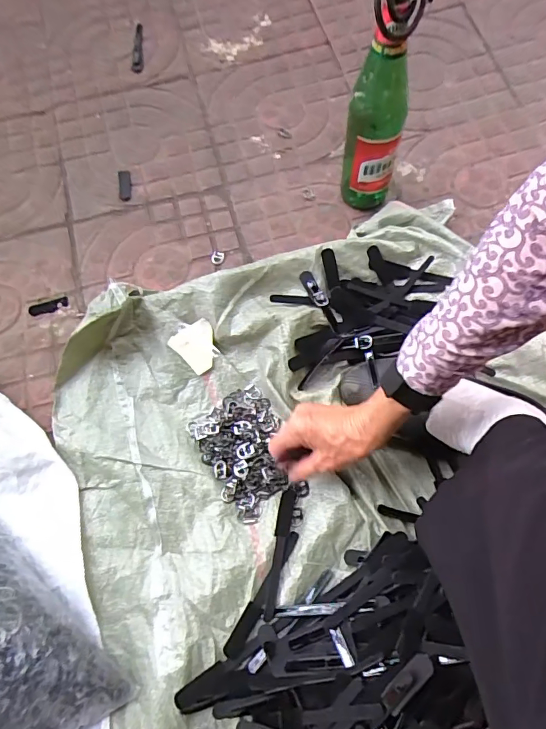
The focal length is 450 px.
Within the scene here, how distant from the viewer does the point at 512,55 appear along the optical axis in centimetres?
76.2

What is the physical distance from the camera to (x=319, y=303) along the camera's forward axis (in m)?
0.59

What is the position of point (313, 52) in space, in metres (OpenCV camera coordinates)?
(0.067, -0.520, 0.763)

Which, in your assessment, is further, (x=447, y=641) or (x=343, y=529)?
(x=343, y=529)

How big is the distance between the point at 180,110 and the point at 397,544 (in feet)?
2.35

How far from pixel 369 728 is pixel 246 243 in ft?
1.90

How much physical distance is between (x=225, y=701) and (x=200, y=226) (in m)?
0.59

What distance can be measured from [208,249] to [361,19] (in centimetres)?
51.9

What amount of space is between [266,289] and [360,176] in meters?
0.20

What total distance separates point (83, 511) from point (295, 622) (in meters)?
0.27

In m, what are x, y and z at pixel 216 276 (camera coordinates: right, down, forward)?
(-0.071, -0.109, 0.568)

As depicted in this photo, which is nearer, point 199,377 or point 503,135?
point 199,377

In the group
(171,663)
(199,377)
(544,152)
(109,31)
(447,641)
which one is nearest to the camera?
(447,641)

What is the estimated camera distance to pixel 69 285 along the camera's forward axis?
65.0 cm

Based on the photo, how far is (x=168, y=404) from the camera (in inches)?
22.74

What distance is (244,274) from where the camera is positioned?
572mm

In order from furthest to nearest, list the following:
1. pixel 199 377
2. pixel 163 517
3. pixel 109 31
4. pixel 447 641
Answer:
pixel 109 31 → pixel 199 377 → pixel 163 517 → pixel 447 641

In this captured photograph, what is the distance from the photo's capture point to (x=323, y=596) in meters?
0.48

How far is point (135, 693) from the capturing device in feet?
1.49

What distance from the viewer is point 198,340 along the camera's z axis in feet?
1.89

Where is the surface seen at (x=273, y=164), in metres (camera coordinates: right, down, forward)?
(0.001, -0.308, 0.702)

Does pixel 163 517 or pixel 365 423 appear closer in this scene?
pixel 365 423

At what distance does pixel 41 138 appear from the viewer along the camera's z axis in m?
0.72
